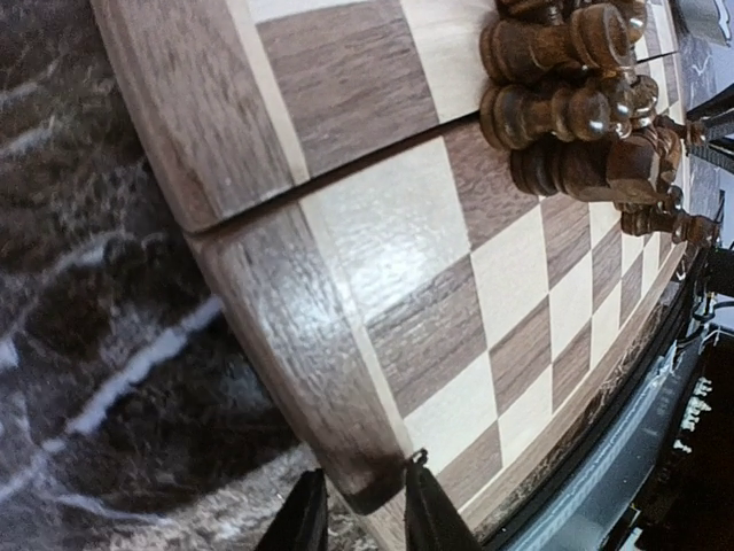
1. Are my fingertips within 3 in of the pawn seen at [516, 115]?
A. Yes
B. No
B
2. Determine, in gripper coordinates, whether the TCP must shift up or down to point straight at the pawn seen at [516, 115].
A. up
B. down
A
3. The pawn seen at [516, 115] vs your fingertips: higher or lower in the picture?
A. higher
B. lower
A
